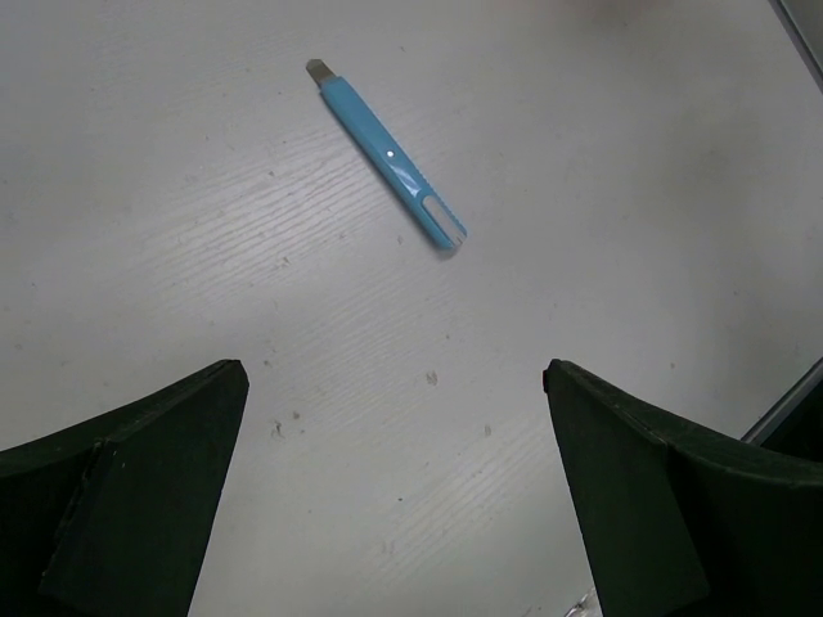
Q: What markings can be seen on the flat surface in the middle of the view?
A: It has small dark specks and smudges scattered across it.
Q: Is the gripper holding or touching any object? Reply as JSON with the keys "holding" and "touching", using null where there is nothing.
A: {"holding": null, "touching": null}
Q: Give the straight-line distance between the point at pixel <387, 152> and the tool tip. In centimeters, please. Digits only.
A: 18.6
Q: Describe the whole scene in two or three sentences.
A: A light blue utility knife with its blade tip showing lies on a pale, worn surface. Two dark gripper fingers reach in from the lower left and lower right. A small part of something clear and shiny shows at the bottom edge, near the right finger.
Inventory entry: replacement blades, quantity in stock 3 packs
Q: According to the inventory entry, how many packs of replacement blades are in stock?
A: 3 packs
